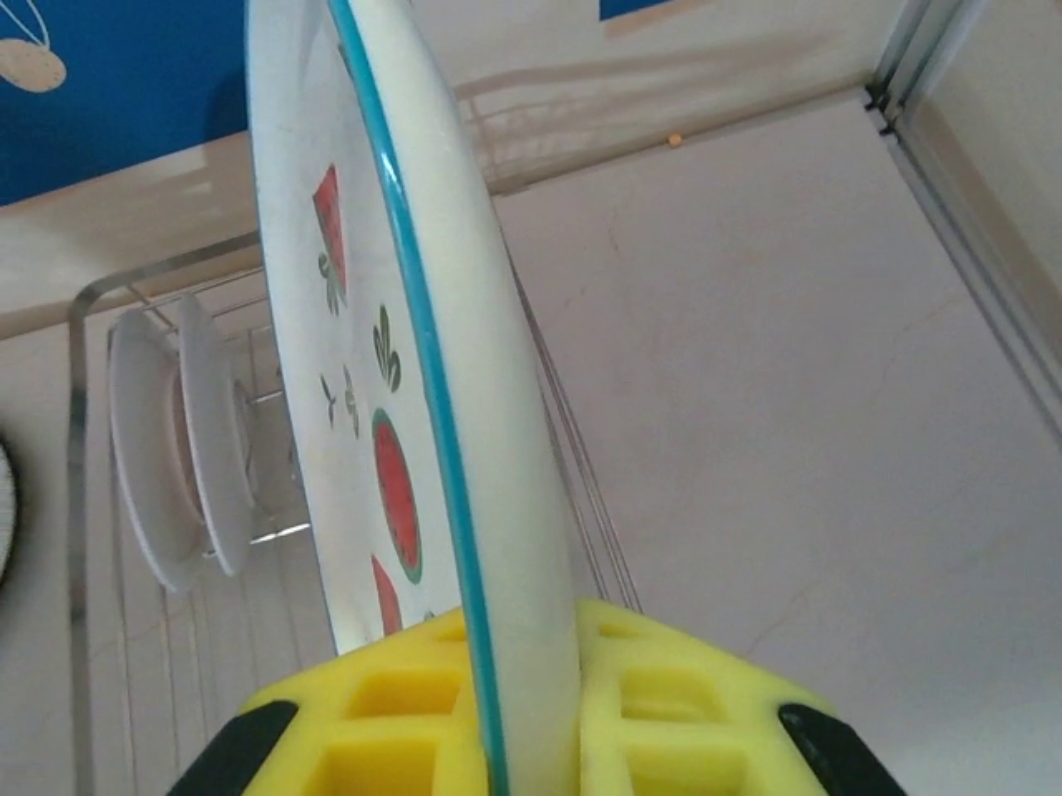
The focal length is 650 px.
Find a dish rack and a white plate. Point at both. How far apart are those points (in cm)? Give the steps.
Dish rack: pixel (163, 664), depth ≈ 46.2 cm
White plate: pixel (145, 415), depth ≈ 34.5 cm
Offset in the image plane ≈ 19.0 cm
Depth offset = 46.2 - 34.5 = 11.7 cm
Distance = √(offset in the image plane² + depth offset²) = √(19.0² + 11.7²) = 22.3 cm
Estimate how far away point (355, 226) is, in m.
0.143
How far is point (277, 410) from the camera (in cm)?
51.8
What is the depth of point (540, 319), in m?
0.522
